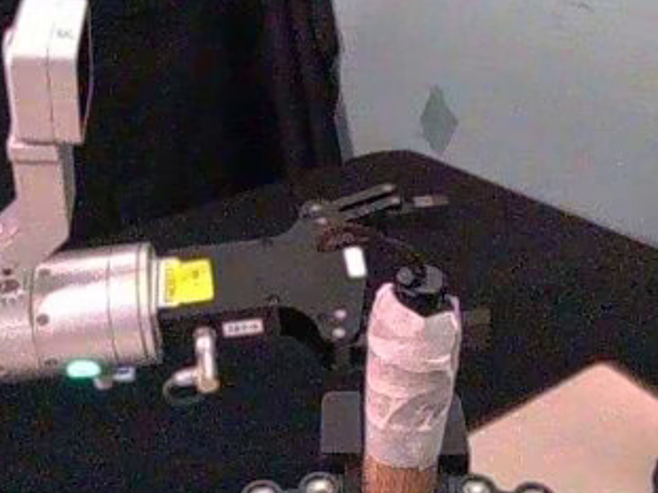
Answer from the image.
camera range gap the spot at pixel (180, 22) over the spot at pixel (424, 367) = 33 in.
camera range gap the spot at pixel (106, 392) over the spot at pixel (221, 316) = 8 in.
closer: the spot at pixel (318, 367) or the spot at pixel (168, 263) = The spot at pixel (168, 263).
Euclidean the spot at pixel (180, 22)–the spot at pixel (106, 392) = 20 in.
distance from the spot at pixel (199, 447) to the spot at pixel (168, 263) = 6 in.
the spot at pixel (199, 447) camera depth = 20 in.
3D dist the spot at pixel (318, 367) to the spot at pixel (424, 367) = 18 in.
